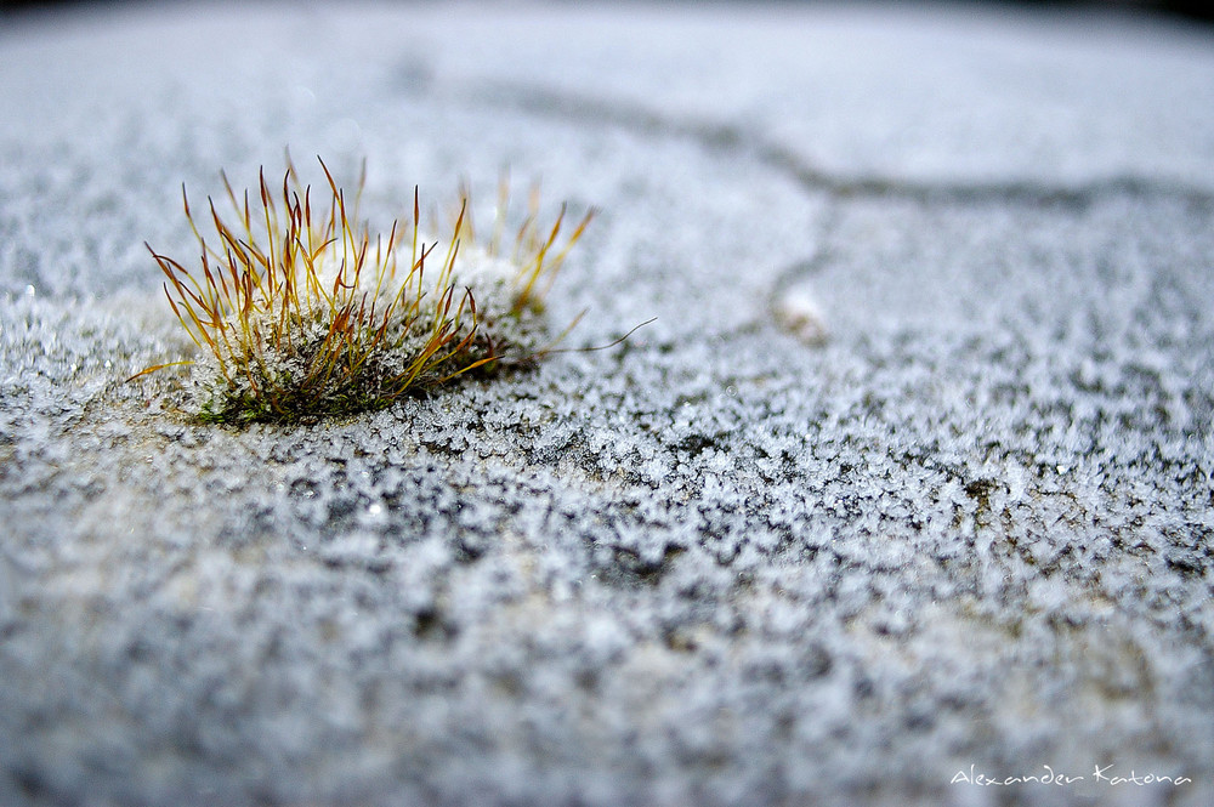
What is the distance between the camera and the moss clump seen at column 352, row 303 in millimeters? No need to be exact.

68 mm.

